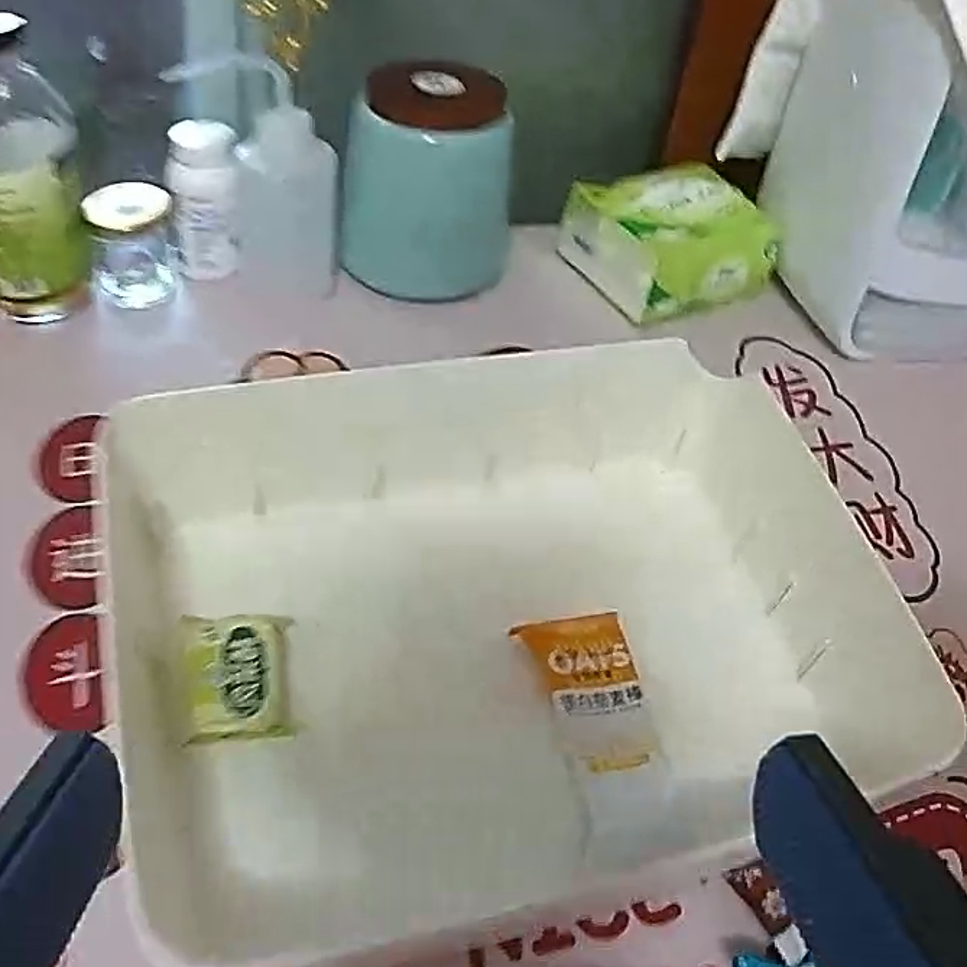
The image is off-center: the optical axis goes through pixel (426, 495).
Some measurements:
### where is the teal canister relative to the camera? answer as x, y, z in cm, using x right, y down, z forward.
(0.2, -19.4, 50.4)

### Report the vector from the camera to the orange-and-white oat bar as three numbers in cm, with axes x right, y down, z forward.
(7.5, 9.0, 37.3)

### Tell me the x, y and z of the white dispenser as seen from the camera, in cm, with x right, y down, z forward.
(34.0, -22.0, 46.9)

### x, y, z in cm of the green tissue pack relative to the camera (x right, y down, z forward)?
(15.9, -16.9, 54.3)

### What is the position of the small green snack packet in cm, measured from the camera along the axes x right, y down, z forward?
(-7.9, 7.3, 36.8)

